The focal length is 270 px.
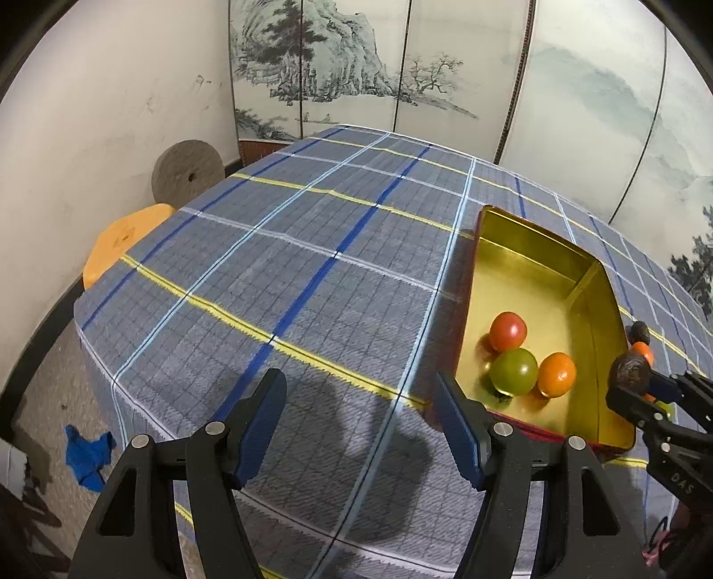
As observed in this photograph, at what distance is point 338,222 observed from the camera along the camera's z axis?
0.988ft

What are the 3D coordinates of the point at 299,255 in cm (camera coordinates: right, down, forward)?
(-5.7, -4.6, 26.4)

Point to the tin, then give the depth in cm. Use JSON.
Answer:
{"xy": [534, 245], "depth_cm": 27.1}

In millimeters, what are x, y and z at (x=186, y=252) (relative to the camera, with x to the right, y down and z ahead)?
(-189, -55, 259)

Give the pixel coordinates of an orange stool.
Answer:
[120,245]

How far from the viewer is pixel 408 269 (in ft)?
0.855

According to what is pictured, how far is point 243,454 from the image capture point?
0.212 feet

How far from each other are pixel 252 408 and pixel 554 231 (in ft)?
1.554

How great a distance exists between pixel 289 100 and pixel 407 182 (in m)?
1.160

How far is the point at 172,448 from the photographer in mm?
63

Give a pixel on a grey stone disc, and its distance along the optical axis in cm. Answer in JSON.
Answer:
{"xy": [187, 171], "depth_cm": 114.2}

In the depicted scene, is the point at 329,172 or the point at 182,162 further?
the point at 182,162

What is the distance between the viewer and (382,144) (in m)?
0.497

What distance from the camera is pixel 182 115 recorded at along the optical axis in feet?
3.224

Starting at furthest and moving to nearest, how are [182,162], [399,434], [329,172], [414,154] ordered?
[182,162] > [414,154] > [329,172] > [399,434]

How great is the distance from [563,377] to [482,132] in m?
0.898

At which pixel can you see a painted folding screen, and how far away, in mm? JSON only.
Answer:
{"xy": [356, 67], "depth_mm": 851}

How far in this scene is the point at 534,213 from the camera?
38.0 cm

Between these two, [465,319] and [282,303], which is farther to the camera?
[282,303]

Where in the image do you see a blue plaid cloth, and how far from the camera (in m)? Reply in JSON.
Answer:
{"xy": [290, 267], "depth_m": 0.252}

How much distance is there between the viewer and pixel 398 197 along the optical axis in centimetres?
35.1

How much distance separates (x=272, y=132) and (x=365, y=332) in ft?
4.923
